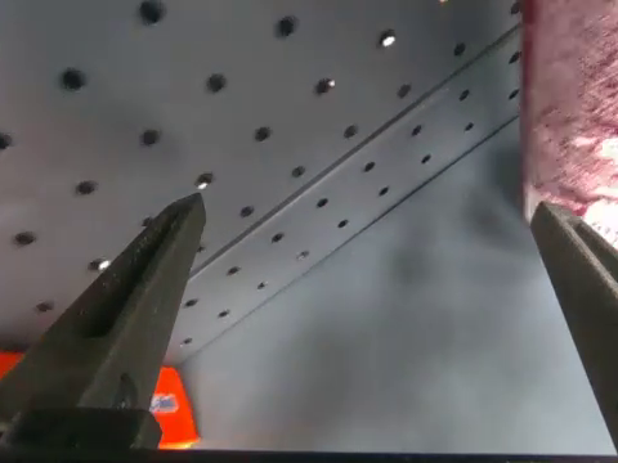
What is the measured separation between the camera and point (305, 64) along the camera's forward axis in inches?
5.23

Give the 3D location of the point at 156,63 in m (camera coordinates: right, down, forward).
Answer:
(-0.040, -0.044, 0.113)

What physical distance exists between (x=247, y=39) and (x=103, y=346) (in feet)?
0.29

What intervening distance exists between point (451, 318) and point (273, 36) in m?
0.13

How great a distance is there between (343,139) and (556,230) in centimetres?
8.4

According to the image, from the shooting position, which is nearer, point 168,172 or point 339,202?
point 168,172

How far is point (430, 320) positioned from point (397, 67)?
0.348ft

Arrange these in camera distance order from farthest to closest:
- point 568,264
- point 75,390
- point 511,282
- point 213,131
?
point 511,282, point 213,131, point 568,264, point 75,390

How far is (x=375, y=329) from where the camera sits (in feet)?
0.63

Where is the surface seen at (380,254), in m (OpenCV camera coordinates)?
(0.035, 0.011, 0.204)

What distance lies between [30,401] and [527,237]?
0.592 feet

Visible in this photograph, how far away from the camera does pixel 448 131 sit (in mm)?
189

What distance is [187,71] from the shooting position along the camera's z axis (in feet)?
0.39

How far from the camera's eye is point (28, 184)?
12.1cm

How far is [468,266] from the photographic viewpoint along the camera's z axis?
0.18 m

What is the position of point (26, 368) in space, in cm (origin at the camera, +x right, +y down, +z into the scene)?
(-4.8, 2.3, 7.4)

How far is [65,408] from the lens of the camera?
0.07m

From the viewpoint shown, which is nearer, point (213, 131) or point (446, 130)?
point (213, 131)

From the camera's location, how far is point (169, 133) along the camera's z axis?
5.08 inches

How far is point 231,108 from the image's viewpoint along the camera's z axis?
0.434ft

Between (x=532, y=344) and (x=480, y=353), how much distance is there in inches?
0.80

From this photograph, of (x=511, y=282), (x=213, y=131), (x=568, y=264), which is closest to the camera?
(x=568, y=264)

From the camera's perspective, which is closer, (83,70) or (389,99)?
(83,70)
